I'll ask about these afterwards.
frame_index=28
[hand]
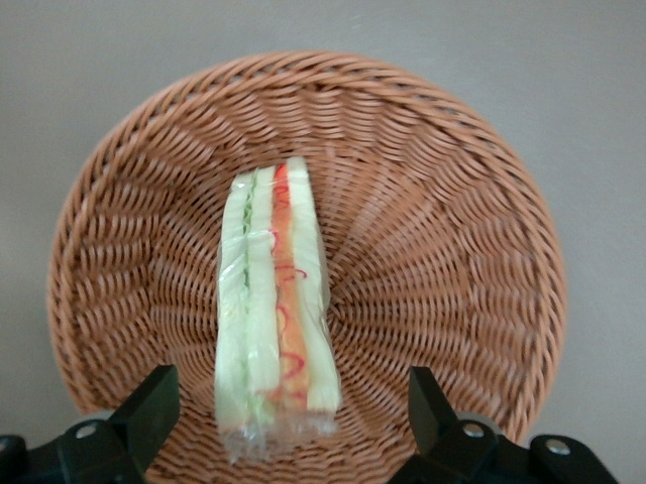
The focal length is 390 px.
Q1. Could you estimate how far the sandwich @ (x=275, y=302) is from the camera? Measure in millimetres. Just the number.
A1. 170

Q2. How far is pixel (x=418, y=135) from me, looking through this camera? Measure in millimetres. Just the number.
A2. 214

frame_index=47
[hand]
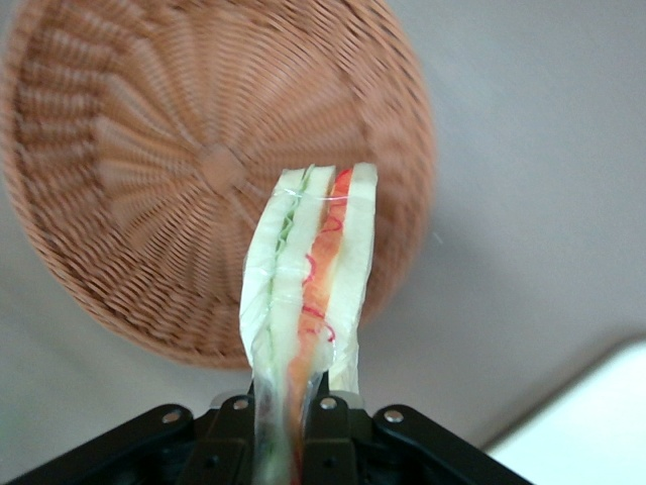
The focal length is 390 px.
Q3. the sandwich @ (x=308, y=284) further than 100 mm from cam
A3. Yes

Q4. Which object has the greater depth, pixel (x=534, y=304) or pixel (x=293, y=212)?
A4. pixel (x=534, y=304)

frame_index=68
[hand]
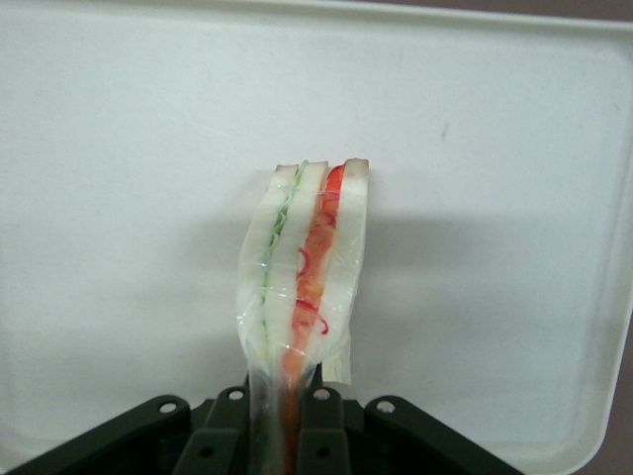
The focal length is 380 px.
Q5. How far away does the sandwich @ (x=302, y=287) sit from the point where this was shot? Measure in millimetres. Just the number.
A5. 145

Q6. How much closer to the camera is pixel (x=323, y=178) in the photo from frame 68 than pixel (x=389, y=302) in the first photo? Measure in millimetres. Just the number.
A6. 79

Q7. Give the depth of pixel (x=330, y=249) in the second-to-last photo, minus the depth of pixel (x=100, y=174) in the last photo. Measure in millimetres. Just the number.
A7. -42

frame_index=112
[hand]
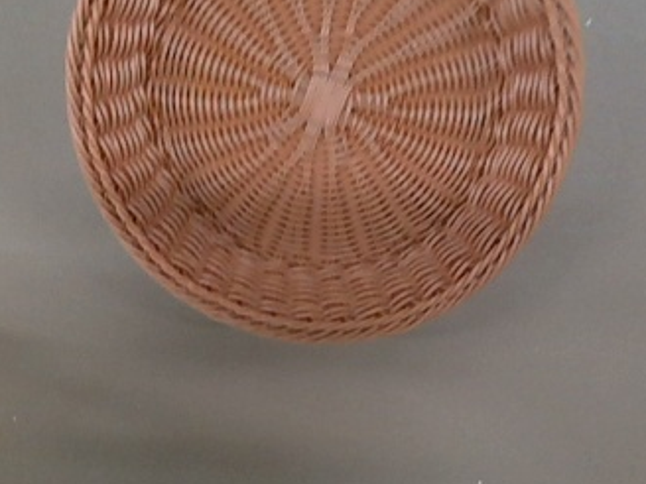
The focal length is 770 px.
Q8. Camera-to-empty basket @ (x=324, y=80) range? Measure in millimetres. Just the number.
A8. 476

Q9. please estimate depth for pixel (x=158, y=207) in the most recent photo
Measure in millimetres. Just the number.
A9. 477

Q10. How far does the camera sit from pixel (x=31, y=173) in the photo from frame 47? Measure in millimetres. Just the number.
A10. 278

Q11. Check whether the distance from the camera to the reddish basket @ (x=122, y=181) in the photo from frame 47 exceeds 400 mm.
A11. No

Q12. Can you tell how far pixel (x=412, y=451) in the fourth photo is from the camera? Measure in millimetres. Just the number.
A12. 553

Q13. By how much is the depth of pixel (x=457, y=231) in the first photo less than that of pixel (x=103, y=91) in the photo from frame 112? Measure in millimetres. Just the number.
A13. 204

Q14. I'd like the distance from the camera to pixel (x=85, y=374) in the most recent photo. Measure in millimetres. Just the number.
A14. 546

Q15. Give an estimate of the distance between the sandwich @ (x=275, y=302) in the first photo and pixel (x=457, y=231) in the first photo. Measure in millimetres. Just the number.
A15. 135

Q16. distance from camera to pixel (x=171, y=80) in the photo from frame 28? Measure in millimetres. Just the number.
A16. 250

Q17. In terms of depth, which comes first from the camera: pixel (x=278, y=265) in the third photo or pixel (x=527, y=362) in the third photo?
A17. pixel (x=278, y=265) in the third photo

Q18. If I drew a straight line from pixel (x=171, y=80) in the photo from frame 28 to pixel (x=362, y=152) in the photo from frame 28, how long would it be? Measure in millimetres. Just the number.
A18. 132

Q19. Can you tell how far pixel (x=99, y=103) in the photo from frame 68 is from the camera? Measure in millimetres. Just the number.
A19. 193

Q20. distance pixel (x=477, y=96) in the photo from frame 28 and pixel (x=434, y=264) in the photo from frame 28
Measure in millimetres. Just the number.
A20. 109

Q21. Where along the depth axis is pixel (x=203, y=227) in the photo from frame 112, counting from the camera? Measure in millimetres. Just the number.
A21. 494

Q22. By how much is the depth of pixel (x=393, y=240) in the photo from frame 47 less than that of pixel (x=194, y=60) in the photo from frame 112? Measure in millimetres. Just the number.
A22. 230

